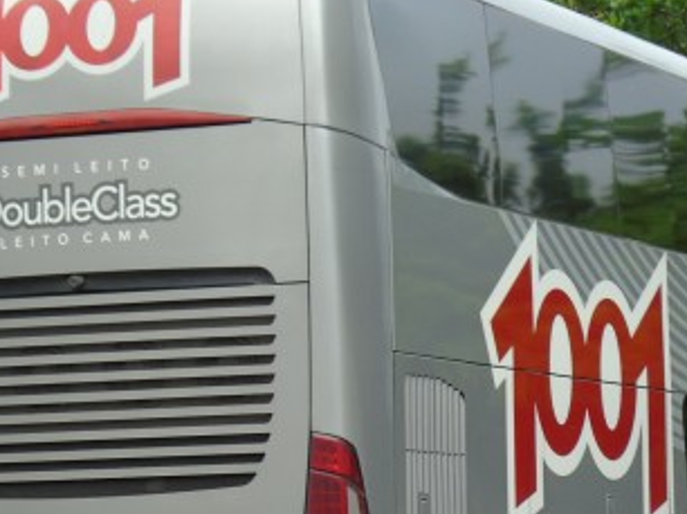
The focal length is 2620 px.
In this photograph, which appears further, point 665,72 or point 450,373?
point 665,72

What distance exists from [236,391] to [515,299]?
186 centimetres

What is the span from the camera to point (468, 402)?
12.0 metres

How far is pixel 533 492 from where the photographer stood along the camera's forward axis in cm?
1246

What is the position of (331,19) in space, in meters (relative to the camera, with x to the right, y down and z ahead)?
(-0.05, -1.02, 11.28)

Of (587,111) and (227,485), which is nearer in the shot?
(227,485)

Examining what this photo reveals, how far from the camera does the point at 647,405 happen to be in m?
13.8

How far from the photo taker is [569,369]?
12.9 meters

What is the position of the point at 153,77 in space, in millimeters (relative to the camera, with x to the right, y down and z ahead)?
(-823, -780, 11441)

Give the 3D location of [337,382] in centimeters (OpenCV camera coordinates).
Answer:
(-2, 53, 1101)

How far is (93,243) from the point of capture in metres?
11.4

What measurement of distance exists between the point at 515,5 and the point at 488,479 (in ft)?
8.21

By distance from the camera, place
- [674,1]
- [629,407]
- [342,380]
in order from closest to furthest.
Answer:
[342,380], [629,407], [674,1]

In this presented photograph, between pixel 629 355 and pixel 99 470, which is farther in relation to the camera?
pixel 629 355

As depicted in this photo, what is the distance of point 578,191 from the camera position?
1328 cm

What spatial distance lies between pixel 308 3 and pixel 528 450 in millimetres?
2563

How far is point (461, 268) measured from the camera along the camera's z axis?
12.0 meters

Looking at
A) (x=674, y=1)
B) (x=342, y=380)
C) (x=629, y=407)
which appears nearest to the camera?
(x=342, y=380)

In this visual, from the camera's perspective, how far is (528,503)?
12412 mm

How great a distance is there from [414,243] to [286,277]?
0.75 metres

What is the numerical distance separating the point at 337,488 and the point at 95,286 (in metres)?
1.43

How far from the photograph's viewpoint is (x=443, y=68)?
479 inches

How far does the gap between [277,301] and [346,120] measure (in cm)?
84
